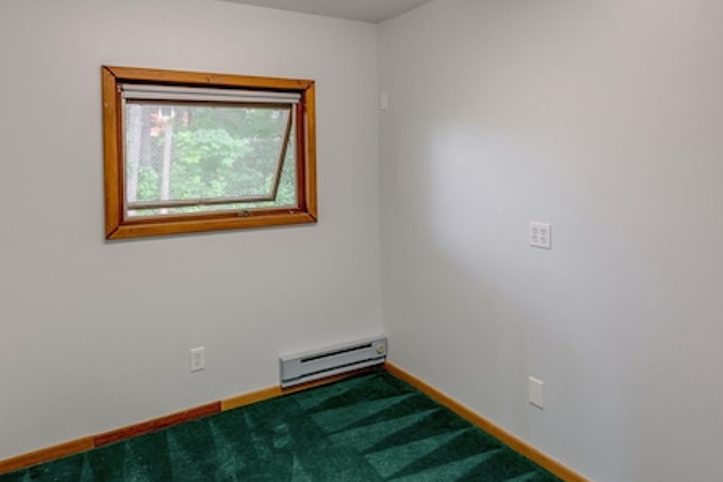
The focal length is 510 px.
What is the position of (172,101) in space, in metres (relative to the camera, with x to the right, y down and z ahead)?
(-1.04, -0.77, 2.73)

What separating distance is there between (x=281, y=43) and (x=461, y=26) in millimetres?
1058

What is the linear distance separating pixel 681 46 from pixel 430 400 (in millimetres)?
2234

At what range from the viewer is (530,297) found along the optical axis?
251 cm

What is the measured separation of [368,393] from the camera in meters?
3.23

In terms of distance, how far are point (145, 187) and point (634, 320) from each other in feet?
8.04

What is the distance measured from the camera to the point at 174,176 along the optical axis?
2819mm

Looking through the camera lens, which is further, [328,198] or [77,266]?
[328,198]

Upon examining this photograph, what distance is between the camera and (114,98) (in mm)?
2523

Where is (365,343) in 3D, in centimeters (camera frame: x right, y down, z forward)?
(2, 69, 350)

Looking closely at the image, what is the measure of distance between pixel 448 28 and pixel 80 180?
2.13 metres

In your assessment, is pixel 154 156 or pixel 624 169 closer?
pixel 624 169

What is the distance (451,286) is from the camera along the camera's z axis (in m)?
2.99

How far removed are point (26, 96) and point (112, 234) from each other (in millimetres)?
765

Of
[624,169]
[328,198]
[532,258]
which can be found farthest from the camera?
[328,198]

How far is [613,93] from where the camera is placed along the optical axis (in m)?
2.09

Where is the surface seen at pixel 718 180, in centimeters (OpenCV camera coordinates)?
(123, -21, 181)

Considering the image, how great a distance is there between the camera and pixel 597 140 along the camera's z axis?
2163 mm

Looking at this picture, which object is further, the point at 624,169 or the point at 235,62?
the point at 235,62

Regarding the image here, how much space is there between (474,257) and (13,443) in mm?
2502

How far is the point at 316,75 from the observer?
125 inches

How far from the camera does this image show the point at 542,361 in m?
2.48

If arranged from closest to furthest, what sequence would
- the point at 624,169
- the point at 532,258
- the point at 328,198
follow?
the point at 624,169 → the point at 532,258 → the point at 328,198
